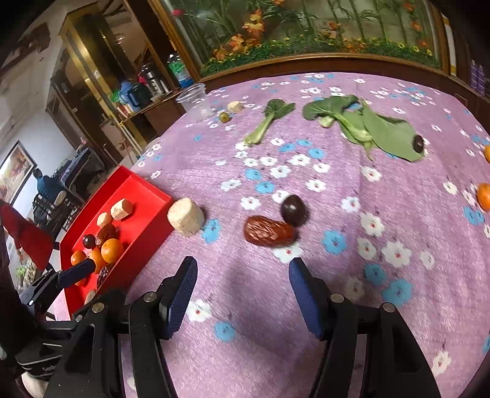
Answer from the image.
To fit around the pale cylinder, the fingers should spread 42 millimeters.
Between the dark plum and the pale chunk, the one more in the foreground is the dark plum.
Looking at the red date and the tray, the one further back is the tray.
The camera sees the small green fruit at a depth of 353 millimeters.
